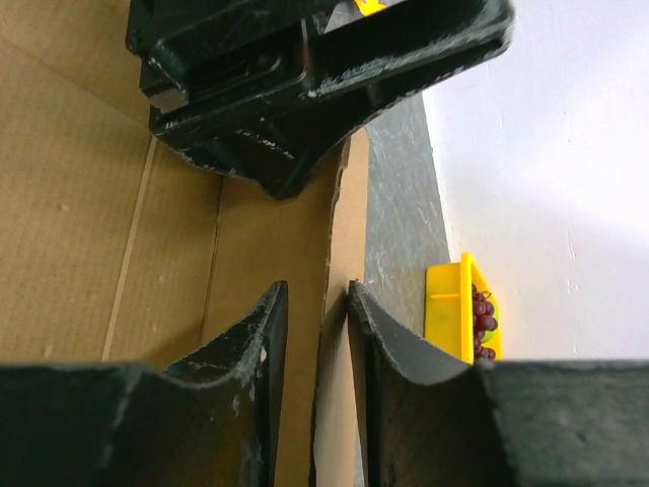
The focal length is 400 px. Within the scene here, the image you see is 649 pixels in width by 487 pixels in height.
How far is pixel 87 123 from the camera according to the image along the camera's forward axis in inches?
6.57

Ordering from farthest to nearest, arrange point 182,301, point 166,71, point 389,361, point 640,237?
point 640,237
point 182,301
point 166,71
point 389,361

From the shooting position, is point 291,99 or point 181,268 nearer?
point 291,99

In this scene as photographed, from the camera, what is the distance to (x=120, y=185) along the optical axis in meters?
0.18

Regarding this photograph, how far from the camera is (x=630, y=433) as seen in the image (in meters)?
0.03

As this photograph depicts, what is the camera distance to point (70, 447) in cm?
3.0

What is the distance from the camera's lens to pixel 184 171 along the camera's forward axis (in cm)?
20.7

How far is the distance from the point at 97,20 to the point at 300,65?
13.2 cm

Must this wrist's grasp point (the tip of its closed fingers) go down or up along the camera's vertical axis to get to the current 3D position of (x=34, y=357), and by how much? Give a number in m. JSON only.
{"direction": "down", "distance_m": 0.023}

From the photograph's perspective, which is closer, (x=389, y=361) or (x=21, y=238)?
(x=389, y=361)

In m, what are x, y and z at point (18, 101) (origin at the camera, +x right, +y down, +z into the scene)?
(-0.113, -0.053, 0.146)

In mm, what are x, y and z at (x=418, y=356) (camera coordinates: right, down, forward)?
(20, 23, 81)

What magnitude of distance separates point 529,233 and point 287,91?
64.8 cm

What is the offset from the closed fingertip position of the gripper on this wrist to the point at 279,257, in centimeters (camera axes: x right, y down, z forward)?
(-1.7, -1.2, 2.9)

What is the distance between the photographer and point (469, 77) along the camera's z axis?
0.64 meters

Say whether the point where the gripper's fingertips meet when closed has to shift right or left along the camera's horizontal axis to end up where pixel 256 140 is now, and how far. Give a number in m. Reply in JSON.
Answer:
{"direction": "left", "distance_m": 0.022}

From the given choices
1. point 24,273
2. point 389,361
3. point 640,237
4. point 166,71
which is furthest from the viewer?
point 640,237

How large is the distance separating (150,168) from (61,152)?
0.132 feet

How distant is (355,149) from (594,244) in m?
0.61

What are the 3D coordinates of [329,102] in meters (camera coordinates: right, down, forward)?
(0.002, -0.047, 0.132)

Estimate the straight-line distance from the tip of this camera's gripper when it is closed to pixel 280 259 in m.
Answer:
0.04

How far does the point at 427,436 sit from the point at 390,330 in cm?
4.6

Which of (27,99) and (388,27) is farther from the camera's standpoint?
(27,99)

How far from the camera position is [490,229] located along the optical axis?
67.6 centimetres

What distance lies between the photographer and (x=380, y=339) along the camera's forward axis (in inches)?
3.59

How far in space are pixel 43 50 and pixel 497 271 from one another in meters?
0.69

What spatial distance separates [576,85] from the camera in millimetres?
574
